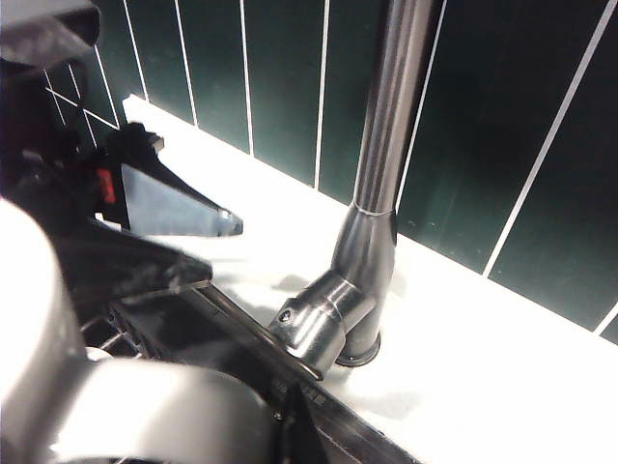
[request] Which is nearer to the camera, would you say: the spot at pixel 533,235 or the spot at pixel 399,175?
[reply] spot at pixel 399,175
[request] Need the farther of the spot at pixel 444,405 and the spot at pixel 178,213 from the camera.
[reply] spot at pixel 444,405
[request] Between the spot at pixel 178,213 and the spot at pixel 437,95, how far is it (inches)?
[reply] 6.9
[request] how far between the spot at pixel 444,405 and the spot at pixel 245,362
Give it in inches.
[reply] 5.7
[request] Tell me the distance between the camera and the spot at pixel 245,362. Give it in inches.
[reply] 12.5
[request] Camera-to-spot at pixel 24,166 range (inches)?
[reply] 8.4
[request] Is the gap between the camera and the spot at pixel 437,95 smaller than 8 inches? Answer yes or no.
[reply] no
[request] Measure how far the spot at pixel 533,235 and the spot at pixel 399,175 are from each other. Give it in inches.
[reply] 4.7
